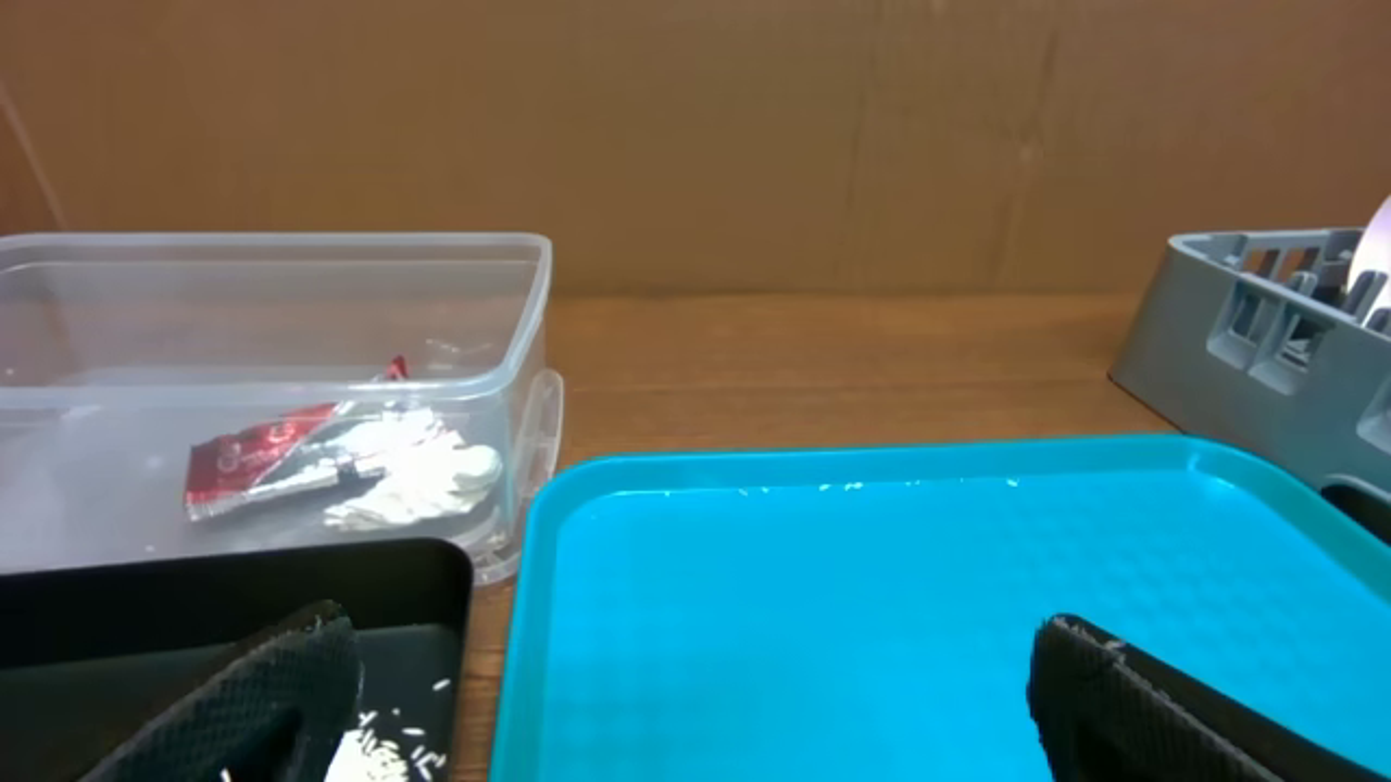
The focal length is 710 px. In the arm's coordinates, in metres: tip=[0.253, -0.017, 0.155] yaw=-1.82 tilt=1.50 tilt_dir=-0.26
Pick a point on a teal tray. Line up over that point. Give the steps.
Teal tray: pixel (785, 604)
Where the gripper would land: below the image
Error right in the image ≈ 0.046 m
Error up in the image ≈ 0.159 m
Image right, in the arm's axes = (cos(yaw), sin(yaw)) = (cos(-1.82), sin(-1.82)) = (-0.247, -0.969)
Image up, in the arm's axes = (-sin(yaw), cos(yaw)) = (0.969, -0.247)
Move = error right * image right + error up * image up = 0.046 * (-0.247, -0.969) + 0.159 * (0.969, -0.247) = (0.143, -0.084) m
Target = tip + move = (0.253, -0.017) + (0.143, -0.084) = (0.396, -0.101) m
Distance to move = sqrt(0.143^2 + (-0.084)^2) = 0.166 m
Lined up already (within 0.02 m)? 0.166 >= 0.02, so no
